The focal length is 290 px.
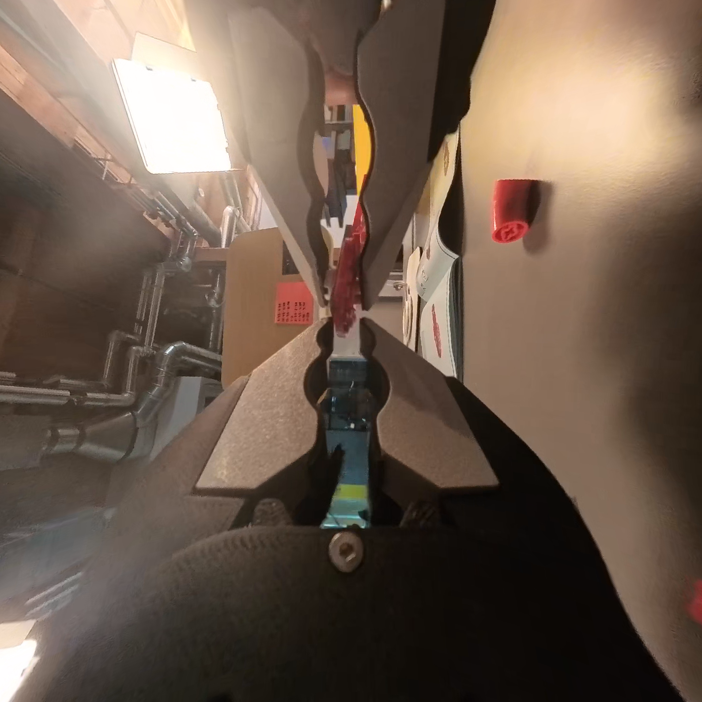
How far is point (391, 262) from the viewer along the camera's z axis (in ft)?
0.41

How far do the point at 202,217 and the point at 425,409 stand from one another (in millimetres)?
3869

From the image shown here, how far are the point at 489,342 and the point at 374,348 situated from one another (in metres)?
0.10

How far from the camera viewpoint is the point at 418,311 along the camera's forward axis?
0.45 meters

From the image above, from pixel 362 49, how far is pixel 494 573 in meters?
0.14

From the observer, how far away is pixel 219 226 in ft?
12.77

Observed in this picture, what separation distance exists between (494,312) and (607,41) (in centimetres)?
11.0

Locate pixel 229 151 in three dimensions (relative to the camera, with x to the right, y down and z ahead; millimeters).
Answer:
(-369, -607, 895)

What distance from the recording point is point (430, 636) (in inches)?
1.63

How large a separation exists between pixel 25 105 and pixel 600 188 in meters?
3.71

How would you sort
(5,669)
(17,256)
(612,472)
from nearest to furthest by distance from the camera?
(612,472), (5,669), (17,256)

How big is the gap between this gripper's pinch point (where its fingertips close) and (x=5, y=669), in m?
1.17

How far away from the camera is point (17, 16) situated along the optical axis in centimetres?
157.2

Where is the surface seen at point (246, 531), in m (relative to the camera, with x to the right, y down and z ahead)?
(-0.019, 0.033, 0.054)

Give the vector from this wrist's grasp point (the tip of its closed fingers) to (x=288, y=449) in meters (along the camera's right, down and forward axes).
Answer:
(-0.015, 0.039, -0.080)

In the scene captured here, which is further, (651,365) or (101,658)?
(651,365)

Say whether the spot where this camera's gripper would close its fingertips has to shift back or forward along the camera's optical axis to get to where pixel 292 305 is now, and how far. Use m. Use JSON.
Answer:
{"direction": "forward", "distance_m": 0.394}

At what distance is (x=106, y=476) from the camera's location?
2747 mm

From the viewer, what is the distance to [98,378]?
2690mm

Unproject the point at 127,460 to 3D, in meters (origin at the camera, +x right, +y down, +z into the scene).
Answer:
(-2.138, 1.045, 2.821)

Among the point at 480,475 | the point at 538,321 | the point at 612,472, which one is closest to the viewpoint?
the point at 480,475

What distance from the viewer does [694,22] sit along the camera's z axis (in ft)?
0.23

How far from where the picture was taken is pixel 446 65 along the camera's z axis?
0.09m

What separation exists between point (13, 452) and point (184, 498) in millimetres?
2637

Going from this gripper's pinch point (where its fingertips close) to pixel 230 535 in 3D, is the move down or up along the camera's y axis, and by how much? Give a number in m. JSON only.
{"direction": "down", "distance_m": 0.048}

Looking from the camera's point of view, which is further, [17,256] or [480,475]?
[17,256]

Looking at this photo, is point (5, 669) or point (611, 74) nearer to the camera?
point (611, 74)
